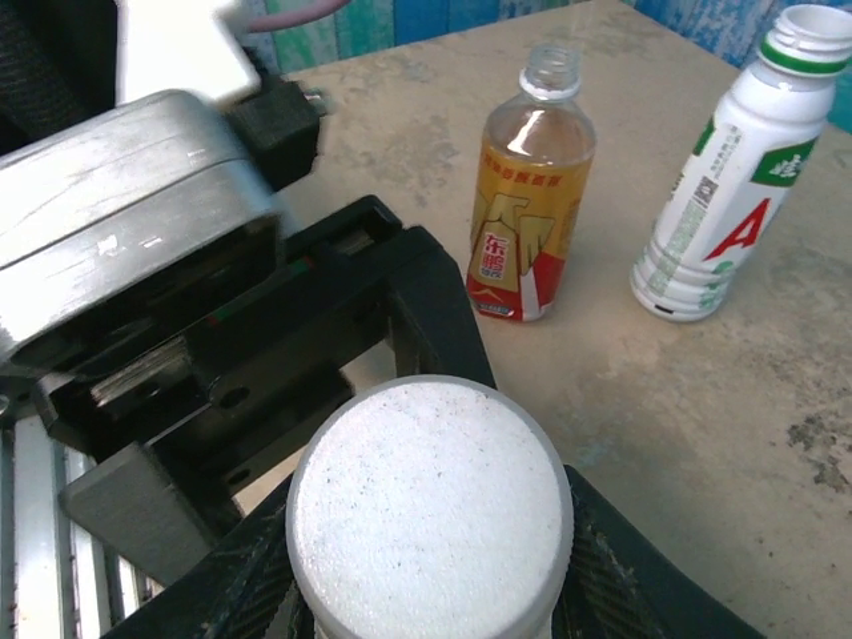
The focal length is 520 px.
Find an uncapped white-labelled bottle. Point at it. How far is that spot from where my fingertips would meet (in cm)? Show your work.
Where the fingertips would meet: pixel (434, 494), depth: about 9.6 cm
Uncapped white-labelled bottle: pixel (739, 173), depth: about 28.3 cm
Ahead = object depth - fingertip depth = 28.3 - 9.6 = 18.7 cm
Right of the fingertips: about 17.0 cm
Down from the fingertips: about -11.1 cm
Distance = sqrt(ahead^2 + right^2 + down^2) = sqrt(18.7^2 + 17.0^2 + (-11.1)^2) = 27.6 cm
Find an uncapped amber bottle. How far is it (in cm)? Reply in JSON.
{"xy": [533, 200], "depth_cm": 29.4}
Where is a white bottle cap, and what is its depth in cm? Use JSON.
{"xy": [429, 506], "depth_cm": 7.0}
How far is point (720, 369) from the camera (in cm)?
35.9
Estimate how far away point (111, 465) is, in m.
0.11
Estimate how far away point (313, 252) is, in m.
0.14
